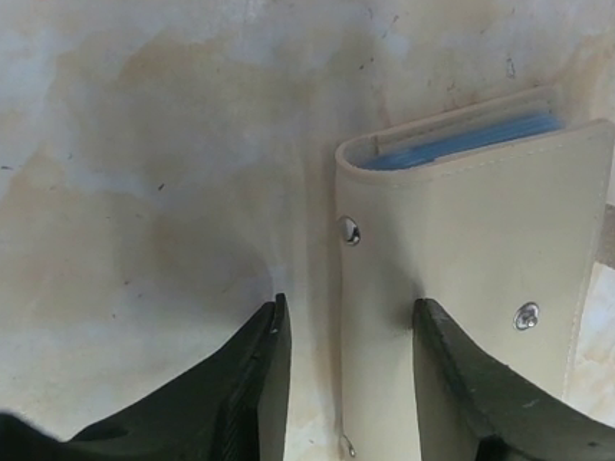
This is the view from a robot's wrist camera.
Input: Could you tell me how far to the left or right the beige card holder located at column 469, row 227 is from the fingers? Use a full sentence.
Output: The left/right gap between the gripper fingers and the beige card holder located at column 469, row 227 measures 2.8 cm right.
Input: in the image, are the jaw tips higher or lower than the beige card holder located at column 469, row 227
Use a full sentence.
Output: In the image, the jaw tips appear lower than the beige card holder located at column 469, row 227.
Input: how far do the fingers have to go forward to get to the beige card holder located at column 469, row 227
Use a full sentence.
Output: Counting only the direction the gripper points, the beige card holder located at column 469, row 227 is ahead of the jaw tips by 1.5 cm.
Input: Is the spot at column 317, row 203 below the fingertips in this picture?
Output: No.
